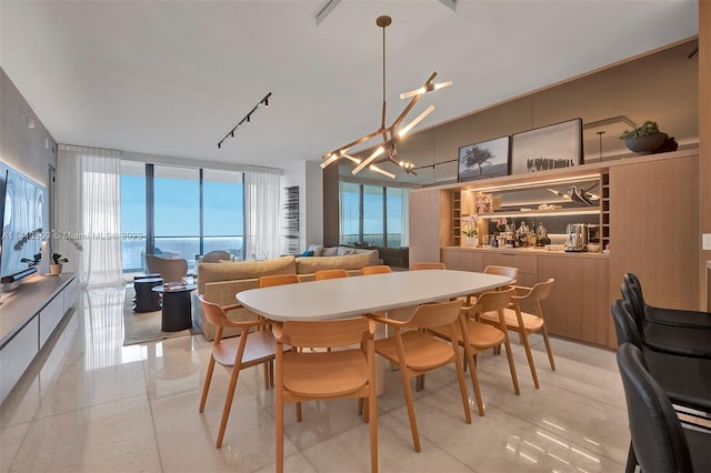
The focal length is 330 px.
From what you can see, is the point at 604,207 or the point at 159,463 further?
the point at 604,207

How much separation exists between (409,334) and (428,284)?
0.48 meters

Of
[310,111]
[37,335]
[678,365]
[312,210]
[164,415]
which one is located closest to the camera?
[678,365]

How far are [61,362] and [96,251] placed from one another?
16.1 feet

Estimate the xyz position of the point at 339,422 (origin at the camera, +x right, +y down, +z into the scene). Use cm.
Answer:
(-10, 119, 210)

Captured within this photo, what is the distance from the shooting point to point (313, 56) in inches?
131

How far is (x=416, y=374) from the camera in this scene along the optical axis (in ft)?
6.25

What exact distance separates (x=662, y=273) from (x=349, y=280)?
2825mm

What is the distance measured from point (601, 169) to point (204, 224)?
8296mm

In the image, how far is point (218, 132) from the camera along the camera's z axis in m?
5.93

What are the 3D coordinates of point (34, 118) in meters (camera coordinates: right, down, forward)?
(-4.71, -1.74, 4.84)

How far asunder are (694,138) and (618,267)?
1.55 m

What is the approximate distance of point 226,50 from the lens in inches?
126

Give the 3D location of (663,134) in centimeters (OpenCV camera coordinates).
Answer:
(284, -94, 303)

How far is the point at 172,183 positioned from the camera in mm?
11289

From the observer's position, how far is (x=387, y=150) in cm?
297

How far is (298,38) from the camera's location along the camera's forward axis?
3.03 m

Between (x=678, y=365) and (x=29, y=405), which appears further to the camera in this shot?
(x=29, y=405)

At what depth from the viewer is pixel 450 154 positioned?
5.51 meters

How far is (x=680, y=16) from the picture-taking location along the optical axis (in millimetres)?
2711

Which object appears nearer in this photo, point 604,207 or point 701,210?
point 701,210

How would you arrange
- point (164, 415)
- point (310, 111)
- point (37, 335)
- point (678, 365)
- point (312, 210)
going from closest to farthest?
point (678, 365), point (164, 415), point (37, 335), point (310, 111), point (312, 210)

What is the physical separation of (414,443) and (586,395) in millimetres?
1457
